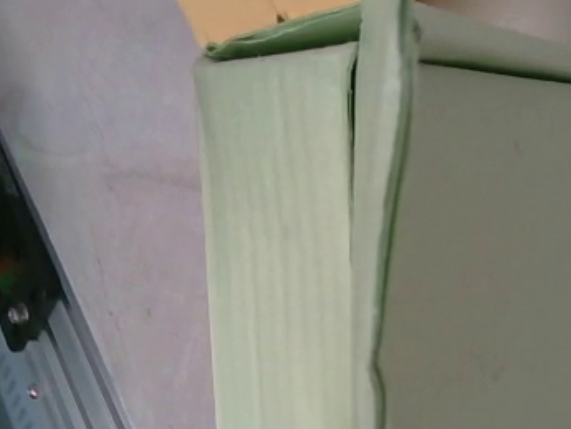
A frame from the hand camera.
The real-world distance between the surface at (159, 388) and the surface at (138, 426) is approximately 3.2 cm.
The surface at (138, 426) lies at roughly 34.4 cm from the camera.
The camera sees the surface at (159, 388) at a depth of 32.9 cm.
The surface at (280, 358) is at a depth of 9.9 cm.
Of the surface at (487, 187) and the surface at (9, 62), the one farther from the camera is the surface at (9, 62).
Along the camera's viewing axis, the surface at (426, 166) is 9.6 cm out.
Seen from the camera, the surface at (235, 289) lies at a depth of 10.7 cm.
